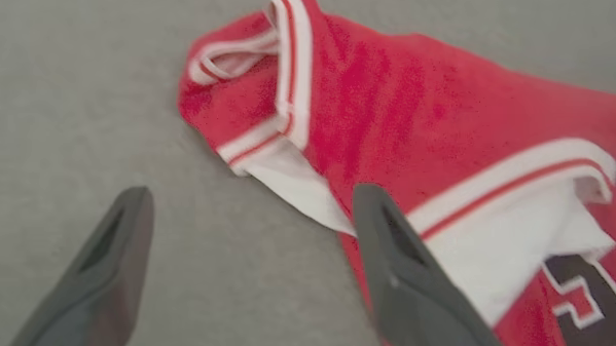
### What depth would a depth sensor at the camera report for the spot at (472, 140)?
Depth: 241mm.

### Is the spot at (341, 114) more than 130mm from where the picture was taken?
yes

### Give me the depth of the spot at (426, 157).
That's 240mm.

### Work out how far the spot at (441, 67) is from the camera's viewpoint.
255mm.

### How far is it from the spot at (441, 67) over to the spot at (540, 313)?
Roughly 125mm in a straight line.

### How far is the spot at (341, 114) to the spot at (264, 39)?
About 60mm apart.

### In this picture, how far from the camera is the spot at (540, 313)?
Close to 243mm.

